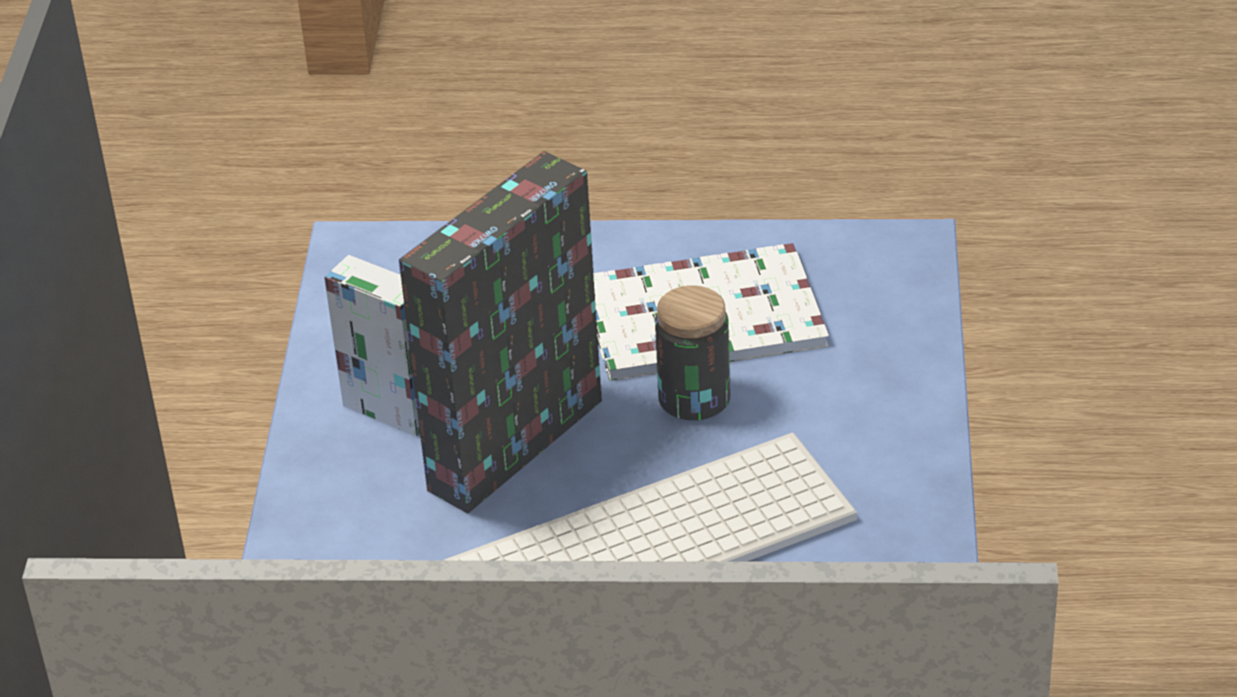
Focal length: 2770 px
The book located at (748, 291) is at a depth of 2.94m.
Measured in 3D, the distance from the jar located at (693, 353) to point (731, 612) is 0.81m.
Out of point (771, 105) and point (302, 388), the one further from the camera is point (771, 105).
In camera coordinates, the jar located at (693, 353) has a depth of 2.74m.
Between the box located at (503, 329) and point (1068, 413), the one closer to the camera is the box located at (503, 329).
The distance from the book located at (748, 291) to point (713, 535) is 0.37m.
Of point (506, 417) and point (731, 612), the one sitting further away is point (506, 417).
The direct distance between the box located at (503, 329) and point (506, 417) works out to 0.11m.
